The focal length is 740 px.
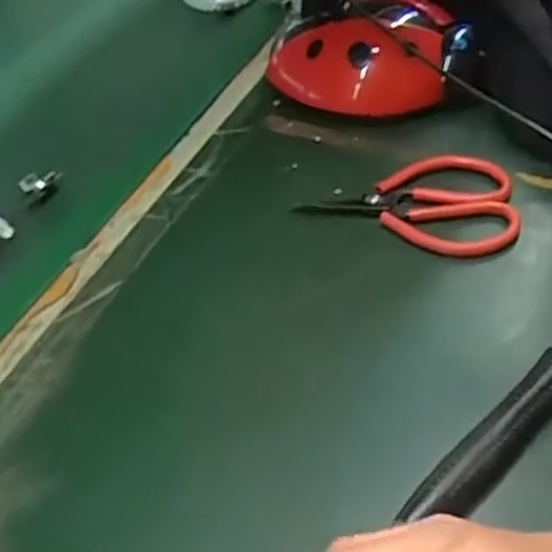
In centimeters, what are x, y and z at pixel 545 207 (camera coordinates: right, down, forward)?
(18.3, -4.6, 48.4)

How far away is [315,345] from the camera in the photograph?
452 mm

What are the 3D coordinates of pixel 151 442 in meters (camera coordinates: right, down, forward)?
(-0.067, 0.091, 0.421)

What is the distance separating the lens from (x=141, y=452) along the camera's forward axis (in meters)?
0.418

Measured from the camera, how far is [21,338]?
18.30 inches

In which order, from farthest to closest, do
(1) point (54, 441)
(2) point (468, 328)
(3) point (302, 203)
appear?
1. (3) point (302, 203)
2. (2) point (468, 328)
3. (1) point (54, 441)

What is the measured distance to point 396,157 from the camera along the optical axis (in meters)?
0.534

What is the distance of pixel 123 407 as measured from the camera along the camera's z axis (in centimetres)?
42.6

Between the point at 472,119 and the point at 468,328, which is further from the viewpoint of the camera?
the point at 472,119

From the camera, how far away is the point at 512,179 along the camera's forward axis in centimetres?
49.9

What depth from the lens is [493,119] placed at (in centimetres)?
52.4

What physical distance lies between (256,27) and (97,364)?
40.7 cm

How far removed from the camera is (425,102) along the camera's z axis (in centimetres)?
54.7

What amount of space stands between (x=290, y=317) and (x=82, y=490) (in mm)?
148

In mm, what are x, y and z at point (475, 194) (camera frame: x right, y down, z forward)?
(136, -55, 489)

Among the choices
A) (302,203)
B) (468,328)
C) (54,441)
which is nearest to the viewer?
(54,441)

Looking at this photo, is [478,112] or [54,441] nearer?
[54,441]

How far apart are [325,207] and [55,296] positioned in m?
0.185

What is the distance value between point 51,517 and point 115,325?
0.360 ft

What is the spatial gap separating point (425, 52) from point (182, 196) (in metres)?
0.214

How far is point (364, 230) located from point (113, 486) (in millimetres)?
218

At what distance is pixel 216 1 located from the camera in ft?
2.307

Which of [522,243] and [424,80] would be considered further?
[424,80]
